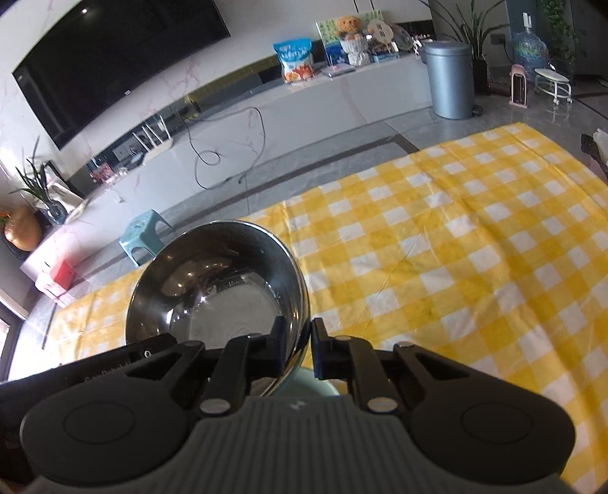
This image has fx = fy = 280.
What depth does the camera see the spot at pixel [497, 58] at?
Answer:
Seen from the camera, the spot at pixel [497, 58] lies at a depth of 133.4 cm.
What's the z-distance of the spot at pixel [490, 196] from the camera?
Answer:
In this image, the depth of the spot at pixel [490, 196] is roughly 32.6 cm.
From the camera's viewpoint, is the spot at pixel [396, 246] closer in than the spot at pixel [404, 99]? Return a boolean.
Answer:
true
From where this photo was taken, how far away is the spot at pixel [284, 261]?
Answer:
From the lens, the spot at pixel [284, 261] is about 14.7 cm away.
So how far away from us is the spot at pixel [431, 422] in this picture?
Answer:
The spot at pixel [431, 422] appears at a camera distance of 4.8 cm.
